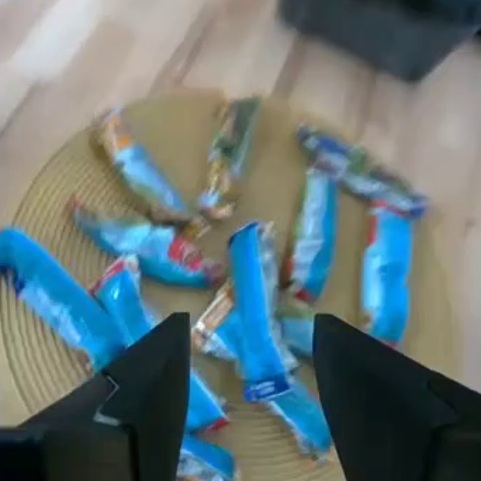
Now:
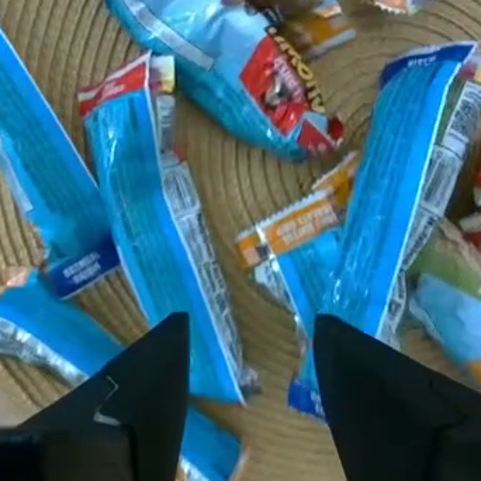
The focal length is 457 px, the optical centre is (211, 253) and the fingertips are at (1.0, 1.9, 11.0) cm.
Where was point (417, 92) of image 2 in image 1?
[244, 242]
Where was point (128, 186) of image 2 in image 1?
[128, 315]
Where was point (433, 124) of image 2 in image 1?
[256, 249]
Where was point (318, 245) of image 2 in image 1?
[230, 320]
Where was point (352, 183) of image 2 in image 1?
[234, 287]
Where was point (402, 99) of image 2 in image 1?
[240, 246]
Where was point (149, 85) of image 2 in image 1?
[127, 266]
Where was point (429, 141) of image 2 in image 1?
[257, 255]
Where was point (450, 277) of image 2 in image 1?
[297, 315]
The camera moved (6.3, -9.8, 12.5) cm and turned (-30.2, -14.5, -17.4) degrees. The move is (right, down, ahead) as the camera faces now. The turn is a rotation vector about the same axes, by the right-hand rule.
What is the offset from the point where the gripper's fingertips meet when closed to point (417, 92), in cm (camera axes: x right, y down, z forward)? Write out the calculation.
In image 1: (244, 242)
Lens distortion: small
With the camera's turn undone = (244, 242) rotated by (30.2, 14.5, 17.4) degrees = (428, 1)
Disparity in y = 1 - 92 = -91 px
Pixels from centre = 1 - 253 = -252 px
Depth = (focal length * move down - pixels from centre * move ahead) / disparity = (457 * (-9.8) - (-252) * 12.5) / (-91) = (-4478.6 - (-3150)) / (-91) = -1328.6 / (-91) = 14.6 cm
Right of the camera = (x - centre x) * depth / focal length = (417 - 211) * 14.6 / 457 = 6.6 cm
Down from the camera = (y - centre y) * depth / focal length = (92 - 253) * 14.6 / 457 = -5.1 cm
From the fingertips = (right, down, depth) - fingertips = (6.6, -5.1, 14.6) - (1.0, 1.9, 11.0) = (5.6, -7.0, 3.6) cm
Between the fingers? no
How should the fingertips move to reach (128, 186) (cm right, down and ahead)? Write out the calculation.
In image 1: (128, 315)
Lens distortion: small
With the camera's turn undone = (128, 315) rotated by (30.2, 14.5, 17.4) degrees = (267, 56)
Disparity in x = 267 - 128 = 139 px
Pixels from centre = 267 - 211 = 56 px
Depth = (focal length * move right - pixels from centre * move ahead) / disparity = (457 * 6.3 - 56 * 12.5) / 139 = (2879.1 - 700) / 139 = 2179.1 / 139 = 15.7 cm
Right of the camera = (x - centre x) * depth / focal length = (128 - 211) * 15.7 / 457 = -2.9 cm
Down from the camera = (y - centre y) * depth / focal length = (186 - 253) * 15.7 / 457 = -2.3 cm
From the fingertips = (right, down, depth) - fingertips = (-2.9, -2.3, 15.7) - (1.0, 1.9, 11.0) = (-3.9, -4.2, 4.7) cm
Between the fingers? no
